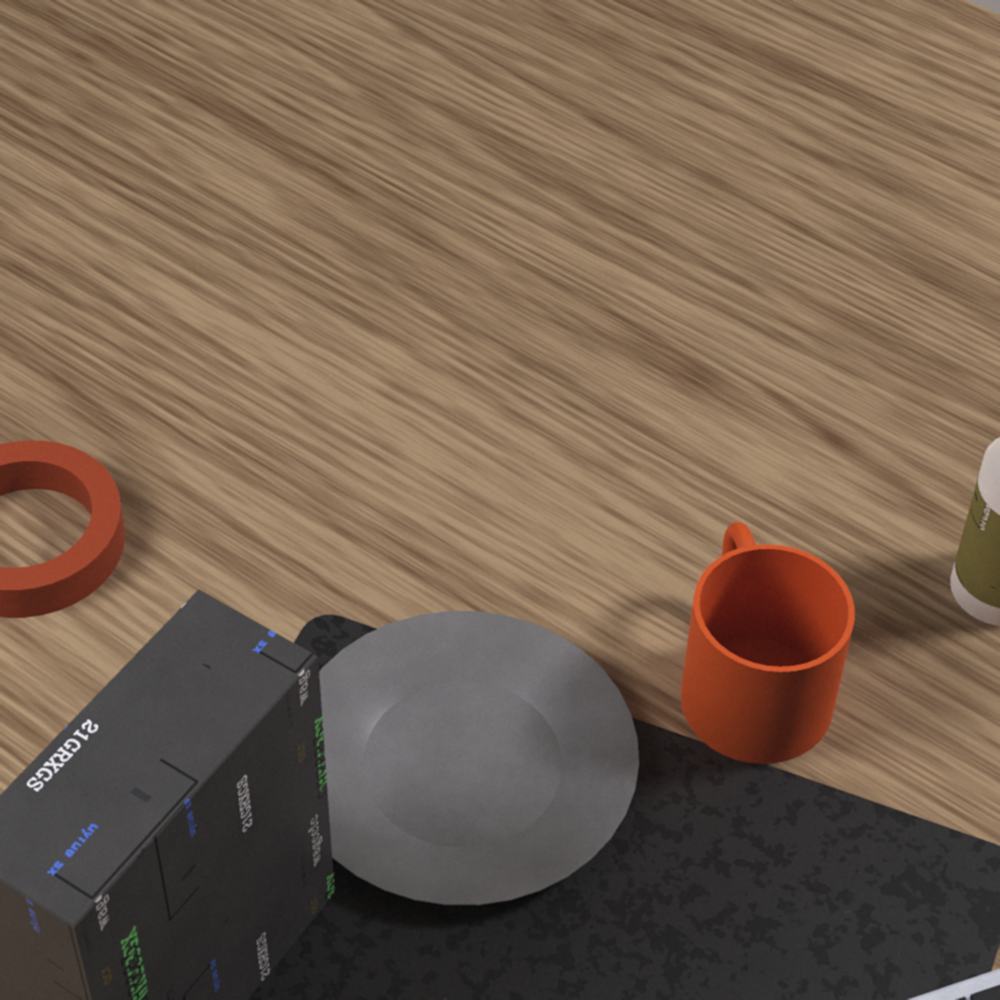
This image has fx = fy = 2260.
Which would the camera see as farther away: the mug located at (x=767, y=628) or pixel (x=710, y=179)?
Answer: pixel (x=710, y=179)
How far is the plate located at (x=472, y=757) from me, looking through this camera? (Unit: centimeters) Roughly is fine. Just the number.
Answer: 115
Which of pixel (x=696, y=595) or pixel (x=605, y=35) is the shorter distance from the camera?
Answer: pixel (x=696, y=595)
